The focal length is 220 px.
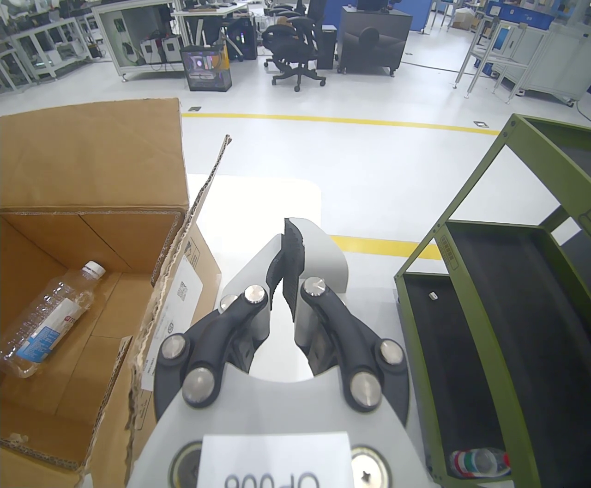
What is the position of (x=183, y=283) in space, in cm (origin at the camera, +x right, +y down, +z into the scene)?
(-11.6, 5.4, 25.0)

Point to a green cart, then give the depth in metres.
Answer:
(485, 323), 0.466 metres

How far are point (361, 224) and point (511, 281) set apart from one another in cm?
77.1

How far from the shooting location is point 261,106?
7.536ft

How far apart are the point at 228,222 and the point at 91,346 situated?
11.82 inches

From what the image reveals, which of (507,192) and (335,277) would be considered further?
(507,192)

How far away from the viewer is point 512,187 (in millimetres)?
1460

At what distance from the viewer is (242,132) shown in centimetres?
196.4

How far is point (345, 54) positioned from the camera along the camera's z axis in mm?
2652

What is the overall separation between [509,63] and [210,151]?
3.211 metres

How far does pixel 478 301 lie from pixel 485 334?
73mm

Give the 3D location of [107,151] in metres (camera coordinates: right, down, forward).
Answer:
(-0.210, -0.100, 0.253)

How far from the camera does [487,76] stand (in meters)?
2.959

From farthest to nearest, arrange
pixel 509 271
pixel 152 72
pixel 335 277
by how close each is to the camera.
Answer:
pixel 152 72 → pixel 509 271 → pixel 335 277

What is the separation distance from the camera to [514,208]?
4.368 ft

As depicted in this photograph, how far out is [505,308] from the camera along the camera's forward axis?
1.681 ft

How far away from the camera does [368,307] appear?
3.218 feet

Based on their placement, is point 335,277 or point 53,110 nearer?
point 335,277
